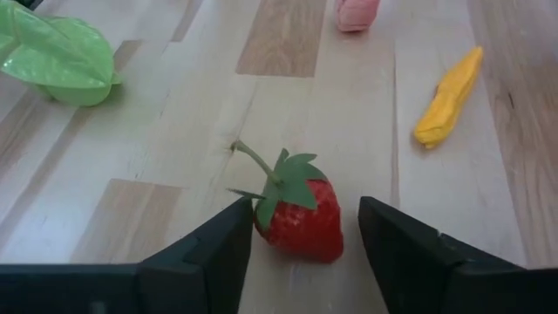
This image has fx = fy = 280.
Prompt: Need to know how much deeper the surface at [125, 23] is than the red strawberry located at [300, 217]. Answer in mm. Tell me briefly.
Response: The surface at [125, 23] sits 106 millimeters further back.

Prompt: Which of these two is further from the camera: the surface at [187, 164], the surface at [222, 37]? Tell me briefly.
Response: The surface at [222, 37] is the farther one.

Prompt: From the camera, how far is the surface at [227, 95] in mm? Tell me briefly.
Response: It's roughly 156 millimeters from the lens.

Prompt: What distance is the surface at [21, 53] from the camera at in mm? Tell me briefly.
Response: 140 millimeters.

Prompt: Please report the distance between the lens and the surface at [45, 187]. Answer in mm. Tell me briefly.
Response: The depth is 137 millimeters.

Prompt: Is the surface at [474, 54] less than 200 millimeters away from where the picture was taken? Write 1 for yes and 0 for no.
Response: 1

